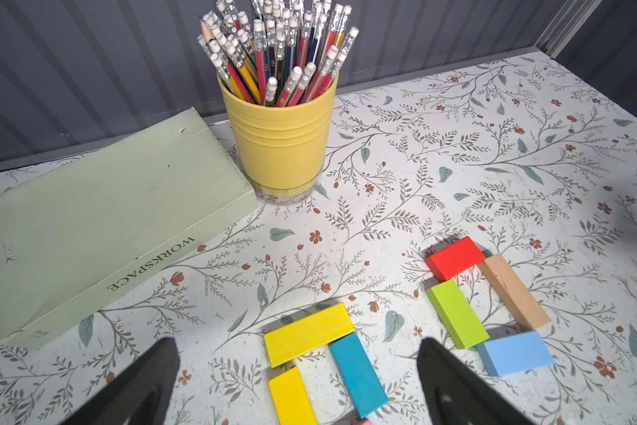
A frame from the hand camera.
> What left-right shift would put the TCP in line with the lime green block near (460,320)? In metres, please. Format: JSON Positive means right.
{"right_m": 0.171}
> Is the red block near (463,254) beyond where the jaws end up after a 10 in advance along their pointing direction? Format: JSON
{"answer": false}
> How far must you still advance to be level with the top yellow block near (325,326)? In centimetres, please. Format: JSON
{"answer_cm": 11.7}
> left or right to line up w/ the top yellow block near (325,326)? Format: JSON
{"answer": "right"}
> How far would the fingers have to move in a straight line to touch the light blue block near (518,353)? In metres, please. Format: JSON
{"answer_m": 0.279}
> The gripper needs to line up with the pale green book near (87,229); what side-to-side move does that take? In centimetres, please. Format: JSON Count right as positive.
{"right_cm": -23.4}
